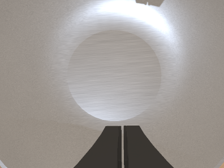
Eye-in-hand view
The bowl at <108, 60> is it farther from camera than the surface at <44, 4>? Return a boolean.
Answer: True
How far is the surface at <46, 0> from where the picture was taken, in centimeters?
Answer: 15.7 cm
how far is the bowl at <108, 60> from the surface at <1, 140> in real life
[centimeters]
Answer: 9.8 cm
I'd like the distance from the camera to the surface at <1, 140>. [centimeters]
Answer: 16.8 cm
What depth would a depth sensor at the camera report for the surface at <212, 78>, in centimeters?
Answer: 16.8 cm
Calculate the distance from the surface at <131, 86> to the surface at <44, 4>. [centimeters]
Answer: 9.1 cm
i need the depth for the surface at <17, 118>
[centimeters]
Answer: 17.9 cm
